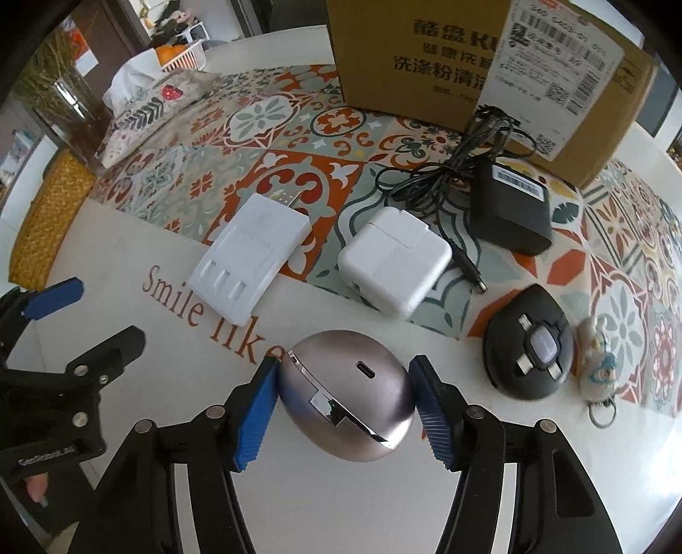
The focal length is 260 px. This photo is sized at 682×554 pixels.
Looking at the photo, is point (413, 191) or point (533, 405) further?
point (413, 191)

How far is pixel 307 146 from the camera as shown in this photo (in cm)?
19.2

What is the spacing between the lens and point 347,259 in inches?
4.78

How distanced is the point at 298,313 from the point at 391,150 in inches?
5.44

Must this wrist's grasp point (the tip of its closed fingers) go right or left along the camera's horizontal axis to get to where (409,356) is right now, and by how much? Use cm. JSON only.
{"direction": "right", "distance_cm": 3.3}

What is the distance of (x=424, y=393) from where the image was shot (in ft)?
0.312

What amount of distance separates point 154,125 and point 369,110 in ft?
1.069

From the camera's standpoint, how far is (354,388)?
96 mm

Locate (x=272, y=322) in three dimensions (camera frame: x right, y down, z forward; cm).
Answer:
(-4.2, 1.7, 14.8)

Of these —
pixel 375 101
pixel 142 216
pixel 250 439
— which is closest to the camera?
pixel 250 439

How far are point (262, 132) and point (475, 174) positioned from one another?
0.639 feet

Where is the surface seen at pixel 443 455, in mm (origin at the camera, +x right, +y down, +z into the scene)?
(32, 53, 70)

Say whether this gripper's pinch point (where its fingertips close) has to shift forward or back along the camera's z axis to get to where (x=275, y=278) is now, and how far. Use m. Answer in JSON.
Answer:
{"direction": "forward", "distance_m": 0.027}

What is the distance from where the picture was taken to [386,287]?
0.379ft

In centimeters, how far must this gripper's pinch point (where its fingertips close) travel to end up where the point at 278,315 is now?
4.9

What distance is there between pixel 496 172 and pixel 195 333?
8.32 inches

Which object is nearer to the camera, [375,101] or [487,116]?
[487,116]

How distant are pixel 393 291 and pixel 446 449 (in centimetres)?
6.9

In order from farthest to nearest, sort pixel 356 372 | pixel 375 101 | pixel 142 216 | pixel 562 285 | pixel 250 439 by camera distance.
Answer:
1. pixel 142 216
2. pixel 375 101
3. pixel 562 285
4. pixel 356 372
5. pixel 250 439

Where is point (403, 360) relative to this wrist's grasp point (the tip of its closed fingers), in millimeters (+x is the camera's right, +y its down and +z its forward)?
(29, -2, 2)

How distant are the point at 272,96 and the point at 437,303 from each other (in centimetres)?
28.7

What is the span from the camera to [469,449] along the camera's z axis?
61mm

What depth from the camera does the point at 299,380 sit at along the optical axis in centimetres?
9.9

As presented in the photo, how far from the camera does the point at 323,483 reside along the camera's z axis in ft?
0.377

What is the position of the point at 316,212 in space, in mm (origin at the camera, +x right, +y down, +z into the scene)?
(-18, -54, 168)

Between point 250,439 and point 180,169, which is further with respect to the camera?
point 180,169

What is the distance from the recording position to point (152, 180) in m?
0.223
